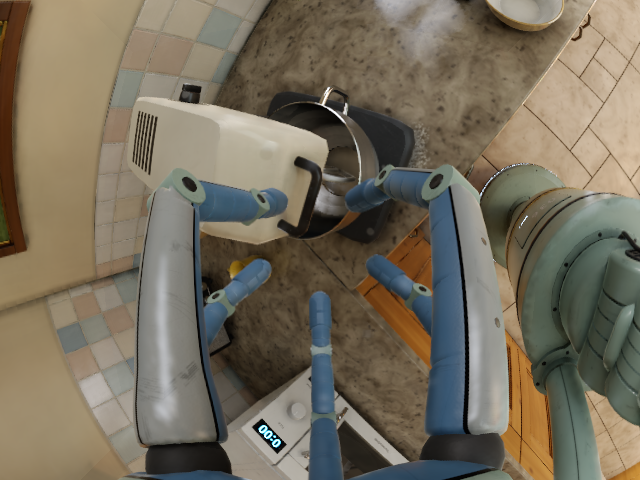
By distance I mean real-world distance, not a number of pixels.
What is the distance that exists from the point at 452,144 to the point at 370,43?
10.36 inches

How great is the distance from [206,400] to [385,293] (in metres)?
0.740

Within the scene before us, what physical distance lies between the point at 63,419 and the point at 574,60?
244.8 centimetres

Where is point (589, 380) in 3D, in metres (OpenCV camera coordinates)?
(0.277, 0.144, 0.160)

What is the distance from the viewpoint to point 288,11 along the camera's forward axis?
0.525 m

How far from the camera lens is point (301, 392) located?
61.6 cm

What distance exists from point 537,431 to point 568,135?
4.216 ft

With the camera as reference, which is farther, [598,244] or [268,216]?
[598,244]

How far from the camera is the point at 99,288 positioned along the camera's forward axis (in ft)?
2.711

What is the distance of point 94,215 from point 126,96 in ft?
1.307

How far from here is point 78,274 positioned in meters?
0.746

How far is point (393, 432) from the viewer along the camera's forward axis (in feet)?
2.025

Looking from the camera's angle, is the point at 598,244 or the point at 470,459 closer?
the point at 470,459

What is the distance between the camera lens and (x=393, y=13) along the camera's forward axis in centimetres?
40.9

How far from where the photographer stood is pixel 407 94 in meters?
0.445

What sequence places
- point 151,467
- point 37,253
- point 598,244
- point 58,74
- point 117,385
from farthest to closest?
point 117,385, point 37,253, point 58,74, point 598,244, point 151,467

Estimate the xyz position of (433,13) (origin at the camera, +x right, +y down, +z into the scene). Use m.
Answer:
(0.215, -0.429, 0.370)

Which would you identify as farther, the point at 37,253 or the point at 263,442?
the point at 37,253

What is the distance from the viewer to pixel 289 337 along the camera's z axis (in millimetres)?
739

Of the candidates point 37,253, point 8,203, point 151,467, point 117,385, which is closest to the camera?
point 151,467

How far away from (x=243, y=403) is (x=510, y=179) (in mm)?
1302

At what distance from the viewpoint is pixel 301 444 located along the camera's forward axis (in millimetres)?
509

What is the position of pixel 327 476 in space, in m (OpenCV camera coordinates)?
(0.003, 0.094, 0.082)
